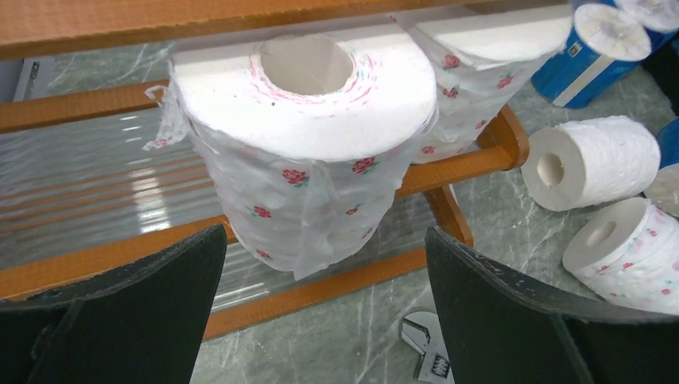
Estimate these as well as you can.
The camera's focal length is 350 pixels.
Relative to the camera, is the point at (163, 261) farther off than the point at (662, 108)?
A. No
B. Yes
A. No
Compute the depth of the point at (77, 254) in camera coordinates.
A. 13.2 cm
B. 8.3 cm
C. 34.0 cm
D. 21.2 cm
D. 21.2 cm
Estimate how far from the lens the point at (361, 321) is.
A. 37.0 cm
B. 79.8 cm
A. 37.0 cm
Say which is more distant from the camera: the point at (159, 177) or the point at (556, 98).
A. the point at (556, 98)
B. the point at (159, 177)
A. the point at (556, 98)
